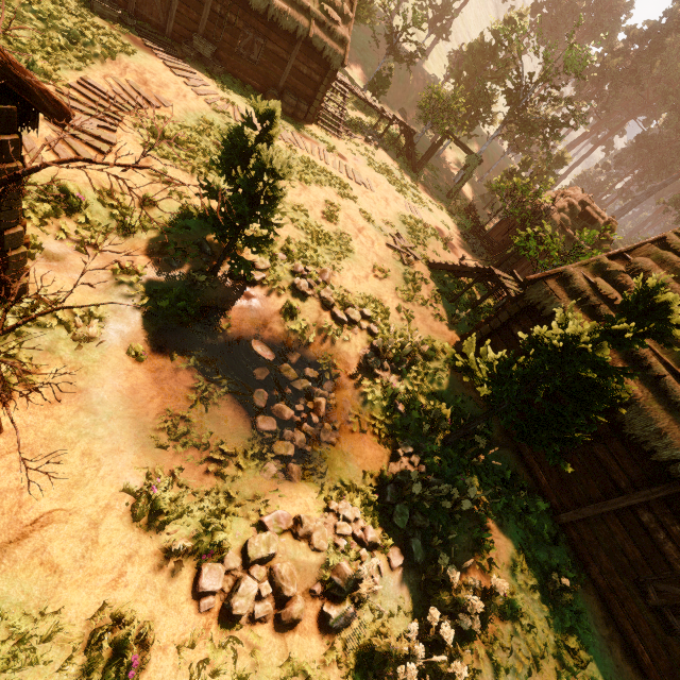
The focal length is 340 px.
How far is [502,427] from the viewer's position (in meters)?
11.0

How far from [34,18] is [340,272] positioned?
11958mm

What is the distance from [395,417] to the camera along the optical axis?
1016cm

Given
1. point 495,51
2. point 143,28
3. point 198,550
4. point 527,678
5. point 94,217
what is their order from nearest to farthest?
point 198,550 < point 527,678 < point 94,217 < point 143,28 < point 495,51

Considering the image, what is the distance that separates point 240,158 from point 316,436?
7.21m

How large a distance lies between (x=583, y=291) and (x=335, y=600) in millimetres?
10075

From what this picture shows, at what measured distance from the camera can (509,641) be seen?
22.9 ft

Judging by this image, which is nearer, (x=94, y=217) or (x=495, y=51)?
(x=94, y=217)

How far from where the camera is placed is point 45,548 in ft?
14.8

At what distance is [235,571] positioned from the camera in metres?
5.53

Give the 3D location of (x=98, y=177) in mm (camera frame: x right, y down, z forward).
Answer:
(-6143, -4118, 8641)

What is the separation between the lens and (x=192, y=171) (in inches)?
424

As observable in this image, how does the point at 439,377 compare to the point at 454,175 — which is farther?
the point at 454,175

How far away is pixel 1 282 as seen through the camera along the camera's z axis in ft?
18.4

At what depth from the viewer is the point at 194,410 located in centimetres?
726

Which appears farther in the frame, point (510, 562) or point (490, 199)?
point (490, 199)

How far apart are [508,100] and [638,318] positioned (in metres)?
33.1

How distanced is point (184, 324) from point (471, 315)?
11966mm

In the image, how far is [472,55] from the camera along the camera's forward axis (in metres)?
36.5

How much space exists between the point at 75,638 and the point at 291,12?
2135cm

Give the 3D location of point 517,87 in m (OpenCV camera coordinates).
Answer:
(15.75, -22.34, 30.09)

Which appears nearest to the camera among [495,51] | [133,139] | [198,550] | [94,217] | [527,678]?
[198,550]

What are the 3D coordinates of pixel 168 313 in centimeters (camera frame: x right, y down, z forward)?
(-403, -61, 798)
